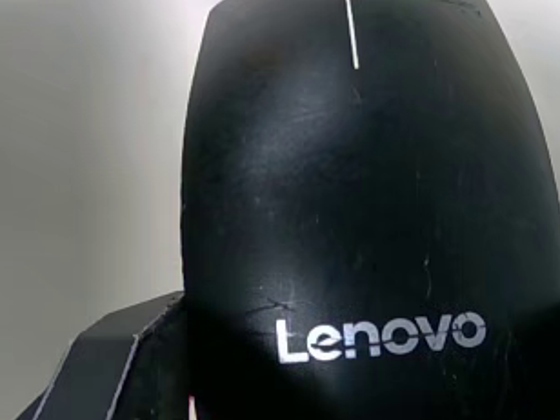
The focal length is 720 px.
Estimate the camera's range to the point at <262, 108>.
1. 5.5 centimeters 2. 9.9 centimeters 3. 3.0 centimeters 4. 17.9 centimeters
2
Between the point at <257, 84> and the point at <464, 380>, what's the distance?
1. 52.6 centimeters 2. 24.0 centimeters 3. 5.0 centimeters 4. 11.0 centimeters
3
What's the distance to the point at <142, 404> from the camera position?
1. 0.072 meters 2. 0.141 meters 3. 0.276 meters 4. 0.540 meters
1
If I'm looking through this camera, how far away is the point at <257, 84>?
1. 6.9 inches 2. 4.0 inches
2
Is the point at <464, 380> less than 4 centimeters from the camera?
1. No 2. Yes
1
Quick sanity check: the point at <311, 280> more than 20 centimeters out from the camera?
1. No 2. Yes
1
